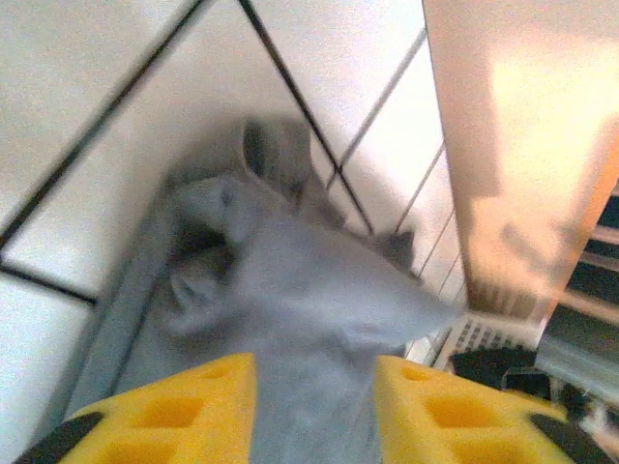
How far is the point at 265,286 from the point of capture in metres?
0.140

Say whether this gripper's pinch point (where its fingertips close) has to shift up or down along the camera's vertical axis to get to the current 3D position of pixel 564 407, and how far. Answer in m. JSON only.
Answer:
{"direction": "down", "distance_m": 0.105}

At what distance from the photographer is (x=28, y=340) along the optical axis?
10.2cm

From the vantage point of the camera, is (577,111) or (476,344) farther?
(476,344)

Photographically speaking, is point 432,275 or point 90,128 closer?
point 90,128

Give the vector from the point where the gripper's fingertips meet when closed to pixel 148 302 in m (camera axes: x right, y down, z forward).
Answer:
(-0.053, -0.012, 0.029)

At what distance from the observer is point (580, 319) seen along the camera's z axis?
0.509m

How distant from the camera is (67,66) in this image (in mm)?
87

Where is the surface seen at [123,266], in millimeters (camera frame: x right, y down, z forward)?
(-56, 10, 116)

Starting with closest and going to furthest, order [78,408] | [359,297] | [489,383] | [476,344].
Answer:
1. [78,408]
2. [359,297]
3. [489,383]
4. [476,344]

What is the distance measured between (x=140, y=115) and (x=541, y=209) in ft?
1.101

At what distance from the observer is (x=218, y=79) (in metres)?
0.120

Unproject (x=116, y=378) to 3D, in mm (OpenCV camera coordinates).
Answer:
(-62, 47, 123)

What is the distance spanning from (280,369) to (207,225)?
8.9 centimetres

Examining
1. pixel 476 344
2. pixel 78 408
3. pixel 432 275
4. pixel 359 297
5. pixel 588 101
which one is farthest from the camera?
pixel 476 344

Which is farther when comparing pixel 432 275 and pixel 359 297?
pixel 432 275

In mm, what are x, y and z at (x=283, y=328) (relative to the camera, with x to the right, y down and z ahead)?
(-10, 41, 166)

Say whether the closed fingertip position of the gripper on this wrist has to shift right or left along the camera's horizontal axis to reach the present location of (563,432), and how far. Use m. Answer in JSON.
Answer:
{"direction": "right", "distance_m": 0.038}

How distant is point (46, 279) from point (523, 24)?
0.238 m

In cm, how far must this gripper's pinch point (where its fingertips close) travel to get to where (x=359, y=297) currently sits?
8.2

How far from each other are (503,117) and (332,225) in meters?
0.162

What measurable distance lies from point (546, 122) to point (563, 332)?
0.475 metres

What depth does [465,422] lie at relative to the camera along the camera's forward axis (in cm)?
7.2

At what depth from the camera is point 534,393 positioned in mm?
330

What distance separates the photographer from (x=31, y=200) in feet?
0.299

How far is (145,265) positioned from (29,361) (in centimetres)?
3.9

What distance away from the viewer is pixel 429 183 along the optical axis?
29.7cm
